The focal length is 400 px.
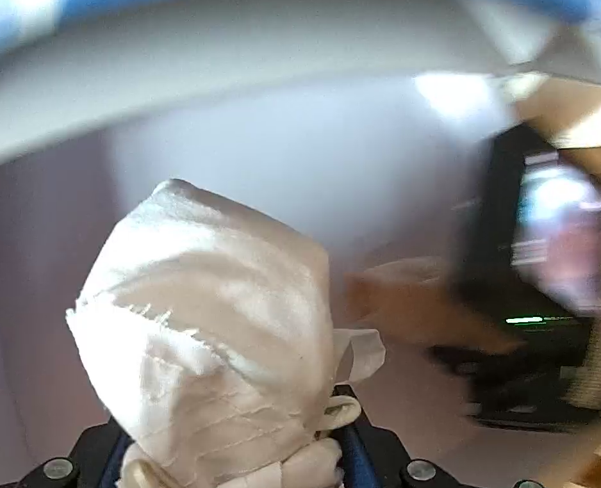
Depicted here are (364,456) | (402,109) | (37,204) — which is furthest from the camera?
(402,109)

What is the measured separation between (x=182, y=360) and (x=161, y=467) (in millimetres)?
24

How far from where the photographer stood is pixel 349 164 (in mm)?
260

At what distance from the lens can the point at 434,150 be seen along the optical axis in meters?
0.283

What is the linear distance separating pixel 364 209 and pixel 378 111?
3.29 inches

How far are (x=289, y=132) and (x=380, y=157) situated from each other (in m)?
0.065

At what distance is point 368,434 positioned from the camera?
87mm

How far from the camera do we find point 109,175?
21.8cm

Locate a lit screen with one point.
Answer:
(555,239)

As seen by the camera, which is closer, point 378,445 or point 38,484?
point 38,484

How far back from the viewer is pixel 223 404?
74 millimetres

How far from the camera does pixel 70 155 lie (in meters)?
0.215

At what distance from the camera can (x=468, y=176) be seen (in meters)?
0.284

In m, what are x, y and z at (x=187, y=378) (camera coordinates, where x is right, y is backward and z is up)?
(-0.022, -0.072, -0.026)

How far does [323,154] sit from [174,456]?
21.9cm

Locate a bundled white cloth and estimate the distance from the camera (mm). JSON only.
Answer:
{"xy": [216, 355], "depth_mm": 73}

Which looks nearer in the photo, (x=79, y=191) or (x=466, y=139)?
(x=79, y=191)

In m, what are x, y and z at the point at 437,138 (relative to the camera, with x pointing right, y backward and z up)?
(0.108, -0.288, 0.083)

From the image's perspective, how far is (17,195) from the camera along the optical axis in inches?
7.86
